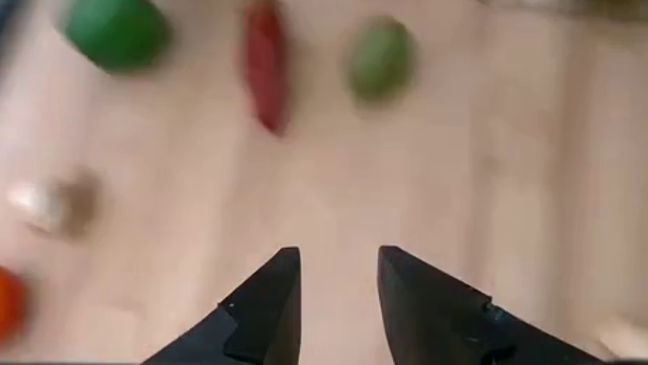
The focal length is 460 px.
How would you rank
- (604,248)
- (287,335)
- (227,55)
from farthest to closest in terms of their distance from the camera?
1. (227,55)
2. (604,248)
3. (287,335)

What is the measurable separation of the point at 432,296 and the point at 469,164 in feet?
0.912

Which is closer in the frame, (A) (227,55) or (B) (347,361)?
(B) (347,361)

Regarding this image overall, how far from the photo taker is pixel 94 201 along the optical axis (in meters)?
0.392

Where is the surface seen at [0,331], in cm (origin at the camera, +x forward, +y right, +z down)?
(34.1, -25.6, 11.8)

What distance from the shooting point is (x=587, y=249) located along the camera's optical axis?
1.007 ft

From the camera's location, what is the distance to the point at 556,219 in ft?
1.039

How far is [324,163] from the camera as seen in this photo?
0.362 metres

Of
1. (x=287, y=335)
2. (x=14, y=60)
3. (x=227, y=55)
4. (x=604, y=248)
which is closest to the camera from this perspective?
(x=287, y=335)

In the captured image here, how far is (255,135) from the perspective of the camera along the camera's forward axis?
0.383 meters

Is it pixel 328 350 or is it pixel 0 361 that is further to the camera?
pixel 0 361

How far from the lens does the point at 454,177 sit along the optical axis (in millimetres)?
339

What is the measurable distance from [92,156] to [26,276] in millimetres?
119

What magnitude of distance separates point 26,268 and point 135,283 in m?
0.111

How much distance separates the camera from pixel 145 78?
427 mm

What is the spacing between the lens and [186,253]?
358mm

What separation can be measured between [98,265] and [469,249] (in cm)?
29.3

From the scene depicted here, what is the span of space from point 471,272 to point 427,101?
0.135m

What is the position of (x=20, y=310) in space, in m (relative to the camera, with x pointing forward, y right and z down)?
(0.367, -0.258, 0.109)

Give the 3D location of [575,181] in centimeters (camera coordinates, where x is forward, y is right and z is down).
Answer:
(32.3, 17.1, 0.0)

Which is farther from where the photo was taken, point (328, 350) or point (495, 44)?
point (495, 44)

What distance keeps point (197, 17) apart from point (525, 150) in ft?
1.037

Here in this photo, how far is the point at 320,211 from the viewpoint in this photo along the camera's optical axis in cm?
35.0
